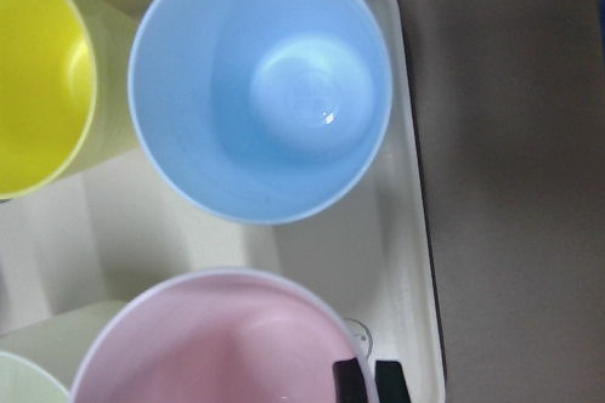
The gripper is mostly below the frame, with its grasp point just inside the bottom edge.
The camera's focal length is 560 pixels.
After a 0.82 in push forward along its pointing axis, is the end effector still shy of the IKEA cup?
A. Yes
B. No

A.

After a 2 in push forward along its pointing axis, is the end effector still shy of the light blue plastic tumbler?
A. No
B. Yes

B.

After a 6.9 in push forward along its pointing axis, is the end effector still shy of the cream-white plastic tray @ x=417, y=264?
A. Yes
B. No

B.

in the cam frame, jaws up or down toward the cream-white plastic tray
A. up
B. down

A.

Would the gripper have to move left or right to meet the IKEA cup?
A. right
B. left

B.

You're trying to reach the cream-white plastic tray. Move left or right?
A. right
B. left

A.

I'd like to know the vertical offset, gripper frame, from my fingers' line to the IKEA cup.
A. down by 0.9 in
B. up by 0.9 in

A.

